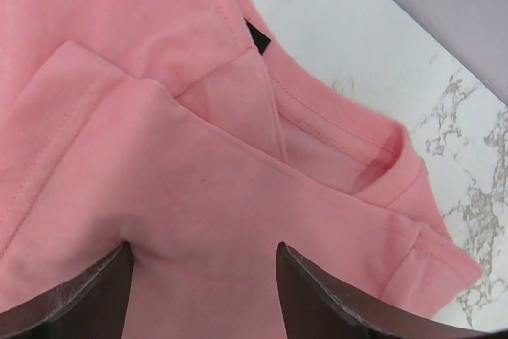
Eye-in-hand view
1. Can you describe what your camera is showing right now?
A pink piece of clothing lies rumpled on a white marble-patterned surface, with the dark tips of my gripper at the bottom of the view.
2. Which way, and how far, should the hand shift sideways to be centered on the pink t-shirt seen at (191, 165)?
Left: 0.4 centimeters.
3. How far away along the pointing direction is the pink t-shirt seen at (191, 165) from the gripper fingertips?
Approximately 2.6 centimeters.
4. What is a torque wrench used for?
A torque wrench is used to tighten a bolt or nut to a set amount of torque.
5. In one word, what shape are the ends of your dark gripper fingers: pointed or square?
Pointed
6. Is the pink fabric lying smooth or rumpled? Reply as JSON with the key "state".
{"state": "rumpled"}
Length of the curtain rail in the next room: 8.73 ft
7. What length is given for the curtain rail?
The curtain rail's length is given as 8.73 ft.
